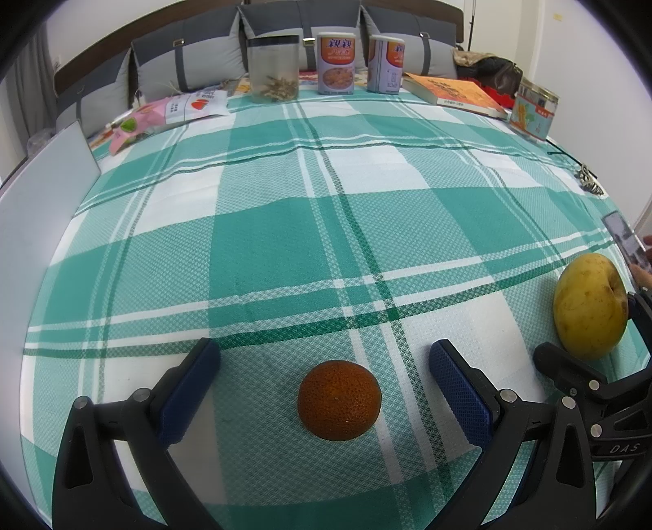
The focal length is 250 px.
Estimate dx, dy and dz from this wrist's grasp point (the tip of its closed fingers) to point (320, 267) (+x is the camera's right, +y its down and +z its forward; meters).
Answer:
(-0.001, -0.036, 0.007)

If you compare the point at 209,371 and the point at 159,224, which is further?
the point at 159,224

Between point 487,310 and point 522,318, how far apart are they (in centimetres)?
2.8

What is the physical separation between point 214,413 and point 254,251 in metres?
0.09

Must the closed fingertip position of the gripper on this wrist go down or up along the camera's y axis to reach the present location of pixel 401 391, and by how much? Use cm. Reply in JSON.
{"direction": "down", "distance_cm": 1.9}

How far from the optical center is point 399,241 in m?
0.15

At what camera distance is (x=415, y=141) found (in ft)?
0.79

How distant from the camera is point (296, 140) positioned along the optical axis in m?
0.23

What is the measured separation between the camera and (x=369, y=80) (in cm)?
36.3

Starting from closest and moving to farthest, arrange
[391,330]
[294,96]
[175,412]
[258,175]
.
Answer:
1. [175,412]
2. [391,330]
3. [258,175]
4. [294,96]

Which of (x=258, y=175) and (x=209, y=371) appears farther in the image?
(x=258, y=175)

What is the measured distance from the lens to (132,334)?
0.11 metres

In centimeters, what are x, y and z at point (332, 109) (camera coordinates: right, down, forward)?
(1.4, -22.2, 29.8)

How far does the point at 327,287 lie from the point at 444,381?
7.4cm

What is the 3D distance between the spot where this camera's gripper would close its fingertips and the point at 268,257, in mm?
53

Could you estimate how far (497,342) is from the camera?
108mm

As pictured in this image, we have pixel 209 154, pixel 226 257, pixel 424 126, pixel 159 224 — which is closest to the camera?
pixel 226 257

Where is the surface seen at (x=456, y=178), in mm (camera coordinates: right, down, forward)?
(125, -85, 198)

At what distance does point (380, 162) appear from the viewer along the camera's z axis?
0.677 feet

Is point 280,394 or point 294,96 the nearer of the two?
point 280,394

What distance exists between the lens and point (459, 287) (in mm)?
130

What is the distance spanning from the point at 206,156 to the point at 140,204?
0.278 feet

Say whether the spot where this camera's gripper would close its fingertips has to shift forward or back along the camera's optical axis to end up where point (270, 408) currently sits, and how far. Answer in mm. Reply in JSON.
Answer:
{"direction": "back", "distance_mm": 36}

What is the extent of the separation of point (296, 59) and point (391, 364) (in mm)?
431

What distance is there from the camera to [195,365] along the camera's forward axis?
0.269ft

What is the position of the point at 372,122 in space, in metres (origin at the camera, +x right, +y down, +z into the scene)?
(0.063, -0.184, 0.271)

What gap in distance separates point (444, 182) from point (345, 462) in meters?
0.21
